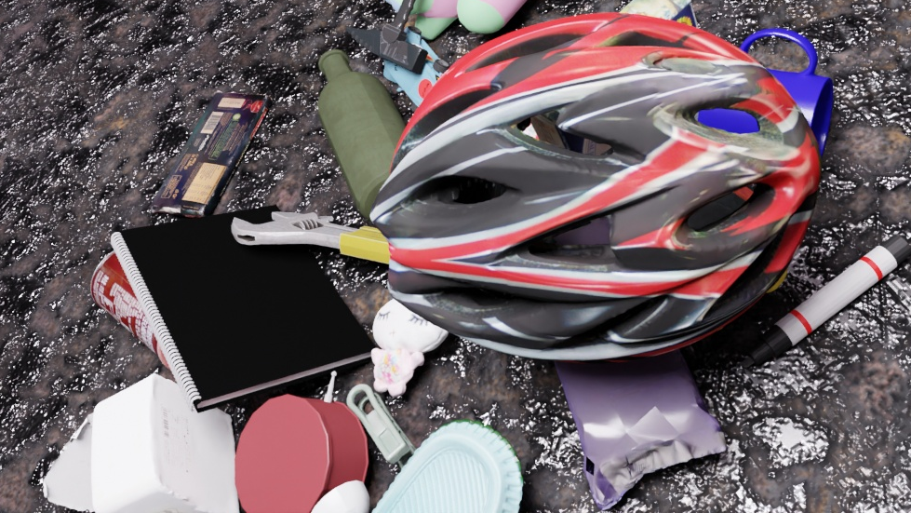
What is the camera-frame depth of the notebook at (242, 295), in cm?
71.4
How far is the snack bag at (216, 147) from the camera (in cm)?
88.8
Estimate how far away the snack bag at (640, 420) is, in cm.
61.4
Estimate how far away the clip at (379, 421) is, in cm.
65.1
